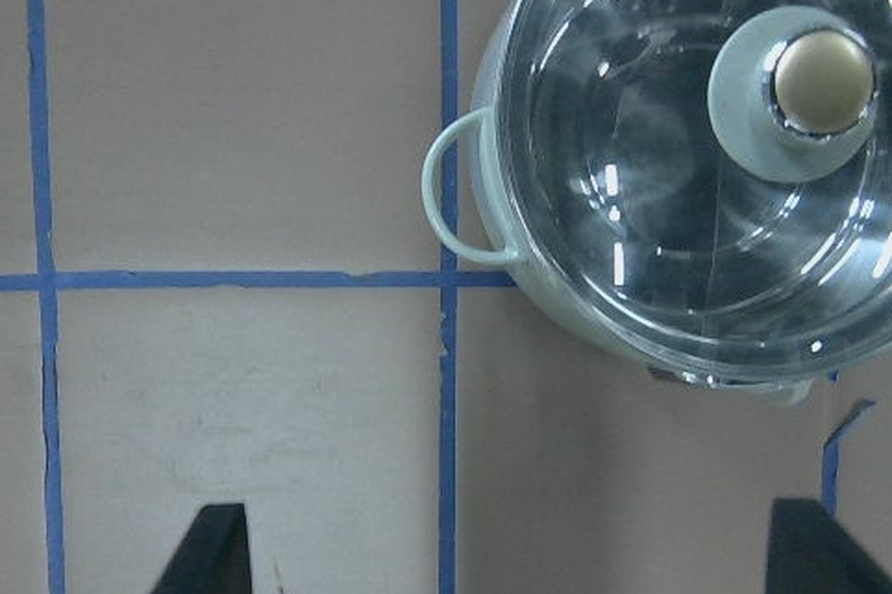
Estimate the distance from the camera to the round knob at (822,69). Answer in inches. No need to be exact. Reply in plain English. Somewhere near 13 inches.
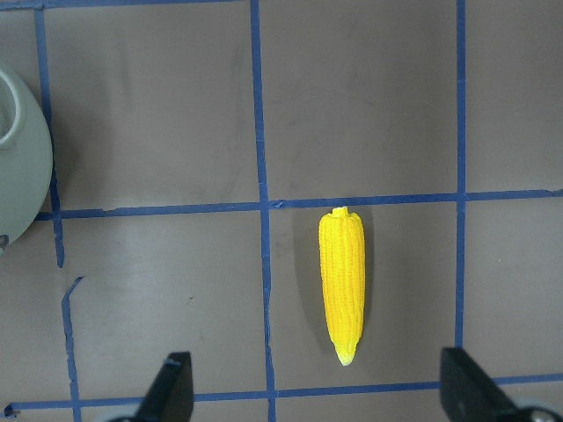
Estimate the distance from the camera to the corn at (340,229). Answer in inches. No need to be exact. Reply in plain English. Somewhere near 18 inches.
